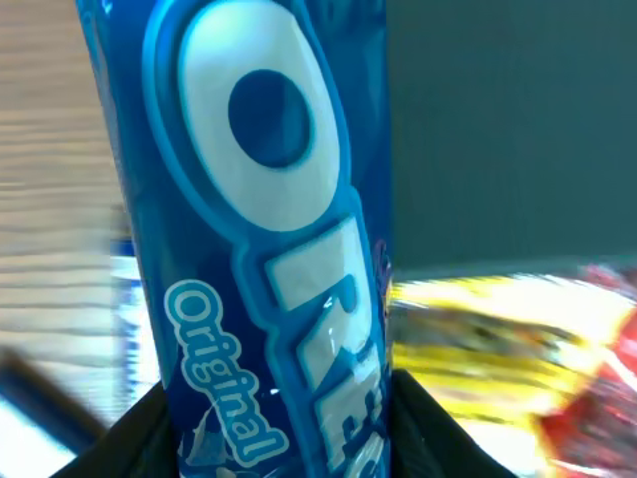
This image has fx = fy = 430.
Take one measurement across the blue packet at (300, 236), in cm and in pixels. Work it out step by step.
Physical span ≈ 4.0 cm
Edges: (135, 240), (390, 235)
Span in the image = √((390 − 135)² + (240 − 235)²) = 255 px
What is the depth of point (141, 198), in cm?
6.1
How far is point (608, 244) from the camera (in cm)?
14.0
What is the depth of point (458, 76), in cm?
15.2
